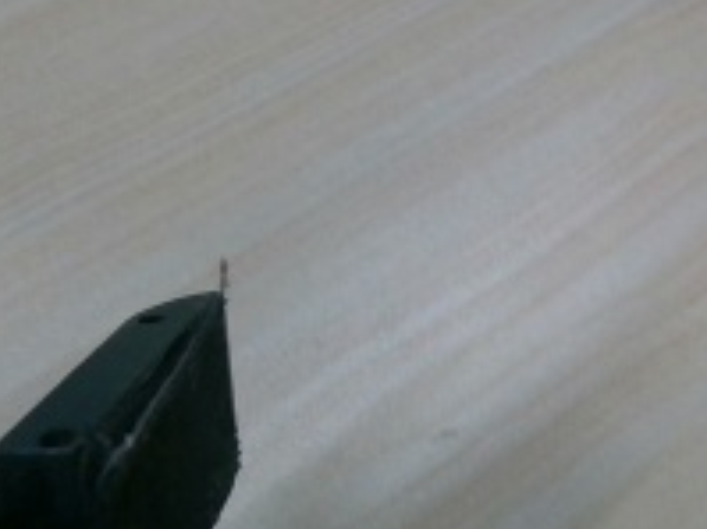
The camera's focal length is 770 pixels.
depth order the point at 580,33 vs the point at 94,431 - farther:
point at 580,33
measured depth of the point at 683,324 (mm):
138
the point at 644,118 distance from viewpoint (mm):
162
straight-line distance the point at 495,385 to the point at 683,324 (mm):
38
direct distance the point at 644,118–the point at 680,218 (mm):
26
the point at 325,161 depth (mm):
158
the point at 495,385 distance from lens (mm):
133
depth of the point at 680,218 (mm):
149
